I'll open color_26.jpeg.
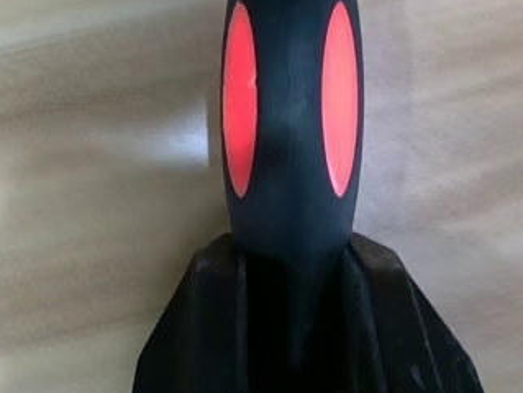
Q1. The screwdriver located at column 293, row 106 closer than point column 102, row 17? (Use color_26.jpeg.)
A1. Yes.

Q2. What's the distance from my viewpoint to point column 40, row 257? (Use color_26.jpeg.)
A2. Approximately 12.3 cm.

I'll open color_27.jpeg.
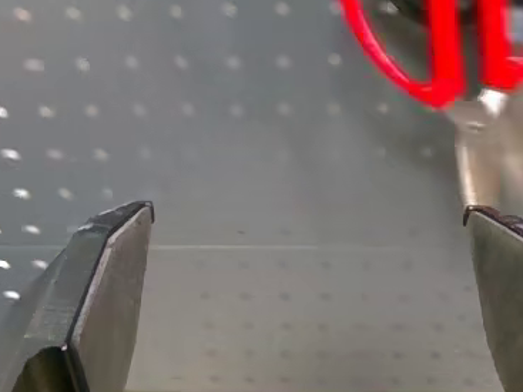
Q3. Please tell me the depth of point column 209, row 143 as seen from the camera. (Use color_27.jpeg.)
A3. Approximately 28.8 cm.

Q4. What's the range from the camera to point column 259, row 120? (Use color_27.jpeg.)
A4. Approximately 28.0 cm.

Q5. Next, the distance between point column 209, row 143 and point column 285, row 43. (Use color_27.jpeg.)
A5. Approximately 6.4 cm.

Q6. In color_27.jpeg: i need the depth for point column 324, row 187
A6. Approximately 29.8 cm.

